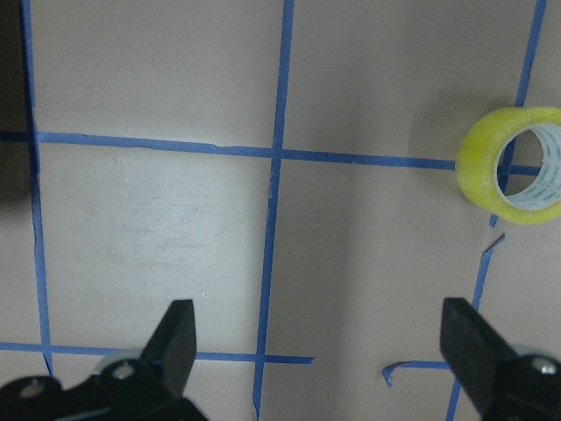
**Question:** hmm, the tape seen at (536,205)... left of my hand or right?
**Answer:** Right, judging by the image.

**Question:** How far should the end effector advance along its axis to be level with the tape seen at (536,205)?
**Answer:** 245 millimeters more.

